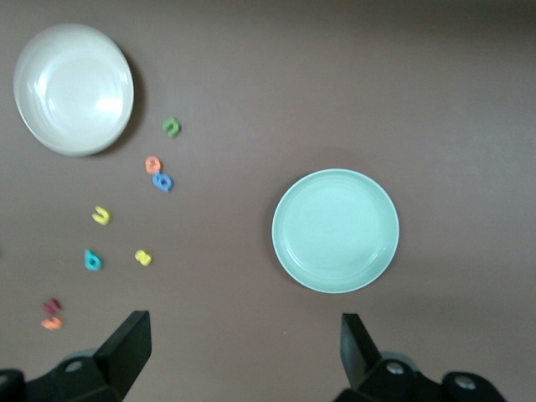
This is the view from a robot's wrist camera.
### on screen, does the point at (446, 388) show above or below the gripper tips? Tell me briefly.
The point at (446, 388) appears below the gripper tips in the camera image.

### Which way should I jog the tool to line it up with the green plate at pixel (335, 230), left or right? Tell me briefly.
It's right for the green plate at pixel (335, 230).

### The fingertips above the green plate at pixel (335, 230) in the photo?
No.

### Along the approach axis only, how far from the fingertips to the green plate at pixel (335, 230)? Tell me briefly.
Looks like 36 cm.

